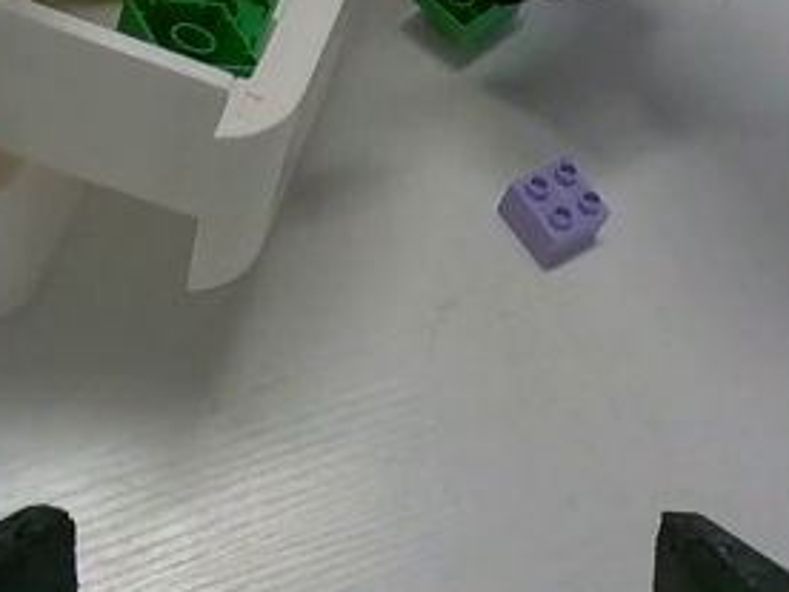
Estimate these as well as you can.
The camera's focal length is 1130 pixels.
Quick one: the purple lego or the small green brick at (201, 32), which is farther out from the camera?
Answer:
the purple lego
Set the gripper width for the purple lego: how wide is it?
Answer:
approx. 3.6 cm
